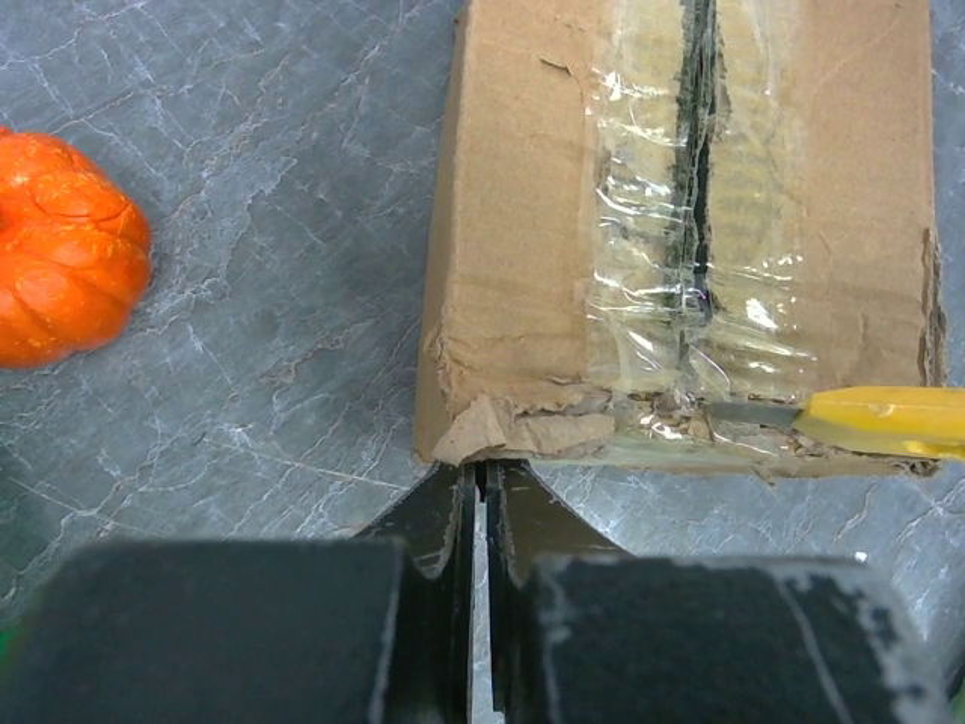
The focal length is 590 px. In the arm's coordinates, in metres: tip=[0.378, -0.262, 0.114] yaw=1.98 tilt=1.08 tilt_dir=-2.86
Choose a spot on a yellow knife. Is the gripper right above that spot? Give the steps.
Yellow knife: at (890, 420)
Spot straight below the gripper: (482, 440)
Error right in the image ~ 0.048 m
Error up in the image ~ -0.002 m
Image right, in the arm's axes = (cos(yaw), sin(yaw)) = (cos(1.98), sin(1.98)) = (-0.398, 0.917)
Image up, in the arm's axes = (-sin(yaw), cos(yaw)) = (-0.917, -0.398)
Move = error right * image right + error up * image up = 0.048 * (-0.398, 0.917) + (-0.002) * (-0.917, -0.398) = (-0.017, 0.045) m
New position = tip + move = (0.378, -0.262) + (-0.017, 0.045) = (0.361, -0.217) m
Distance to move = sqrt((-0.017)**2 + 0.045**2) = 0.048 m
Lined up (within 0.02 m)? 0.048 >= 0.02, so no
